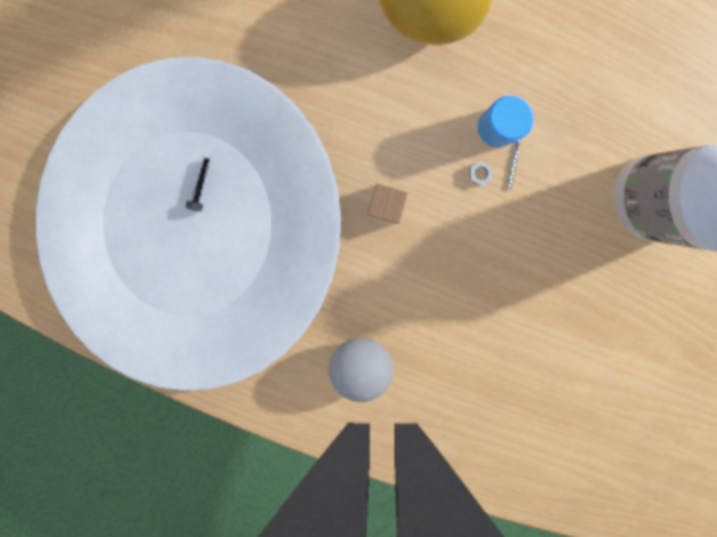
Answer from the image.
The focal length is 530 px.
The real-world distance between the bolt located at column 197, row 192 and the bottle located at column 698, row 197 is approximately 286 millimeters.
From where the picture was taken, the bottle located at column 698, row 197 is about 227 millimeters away.
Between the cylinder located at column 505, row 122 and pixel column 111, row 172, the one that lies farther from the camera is pixel column 111, row 172.
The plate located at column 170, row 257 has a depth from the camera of 336 millimeters.
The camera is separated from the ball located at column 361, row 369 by 303 millimeters.
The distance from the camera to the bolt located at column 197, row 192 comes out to 323 millimeters.
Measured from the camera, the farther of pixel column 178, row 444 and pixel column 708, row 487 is pixel column 178, row 444.
